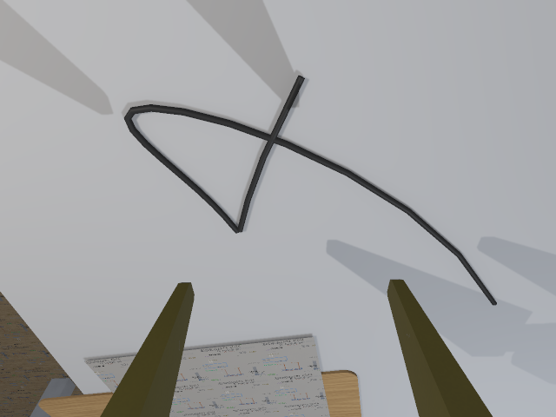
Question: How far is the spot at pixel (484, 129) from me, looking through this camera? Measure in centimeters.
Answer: 17.8 cm, roughly.

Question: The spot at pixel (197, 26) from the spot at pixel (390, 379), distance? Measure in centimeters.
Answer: My estimate is 33.4 cm.

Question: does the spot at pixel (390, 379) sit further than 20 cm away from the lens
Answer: yep

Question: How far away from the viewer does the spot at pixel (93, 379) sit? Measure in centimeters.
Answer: I'd estimate 32.4 cm.

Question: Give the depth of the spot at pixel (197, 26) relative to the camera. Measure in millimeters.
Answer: The camera is 151 mm from the spot at pixel (197, 26).

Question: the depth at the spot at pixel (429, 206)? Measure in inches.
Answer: Looks like 8.1 in.

